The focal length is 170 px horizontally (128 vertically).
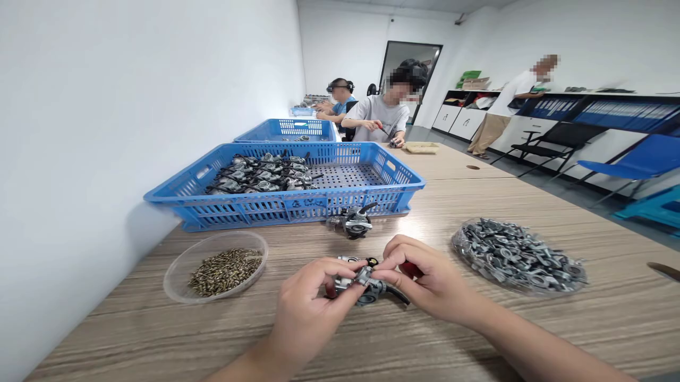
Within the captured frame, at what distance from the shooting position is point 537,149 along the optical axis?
2565mm

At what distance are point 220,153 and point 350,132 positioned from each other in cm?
129.5

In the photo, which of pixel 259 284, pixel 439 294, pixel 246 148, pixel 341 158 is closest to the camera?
pixel 439 294

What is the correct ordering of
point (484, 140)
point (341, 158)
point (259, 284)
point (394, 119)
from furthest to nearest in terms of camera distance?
point (484, 140) > point (394, 119) > point (341, 158) > point (259, 284)

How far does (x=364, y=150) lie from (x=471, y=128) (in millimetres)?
4432

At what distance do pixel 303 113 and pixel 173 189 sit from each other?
1955 mm

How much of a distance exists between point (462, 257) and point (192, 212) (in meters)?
0.605

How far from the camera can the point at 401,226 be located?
0.453 meters

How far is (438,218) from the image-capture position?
1.606ft

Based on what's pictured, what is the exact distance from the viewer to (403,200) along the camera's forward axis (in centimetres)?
45.0

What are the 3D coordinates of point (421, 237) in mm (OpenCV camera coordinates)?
(195, 159, 421)

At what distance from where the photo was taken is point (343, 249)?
1.229 feet

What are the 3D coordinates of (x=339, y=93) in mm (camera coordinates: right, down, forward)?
(-41, -1209, 1583)

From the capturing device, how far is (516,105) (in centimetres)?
226.7

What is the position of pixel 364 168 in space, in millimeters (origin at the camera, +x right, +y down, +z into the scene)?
(92, -125, 735)

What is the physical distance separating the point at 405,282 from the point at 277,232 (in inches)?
12.61

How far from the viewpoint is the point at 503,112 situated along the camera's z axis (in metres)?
2.340

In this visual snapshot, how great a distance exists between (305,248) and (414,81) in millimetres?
1257

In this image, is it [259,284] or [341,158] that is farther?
[341,158]

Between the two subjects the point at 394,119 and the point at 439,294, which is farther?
the point at 394,119

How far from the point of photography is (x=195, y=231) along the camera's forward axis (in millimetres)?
406

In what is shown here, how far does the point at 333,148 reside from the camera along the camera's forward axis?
72.7 cm

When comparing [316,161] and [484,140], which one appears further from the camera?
[484,140]
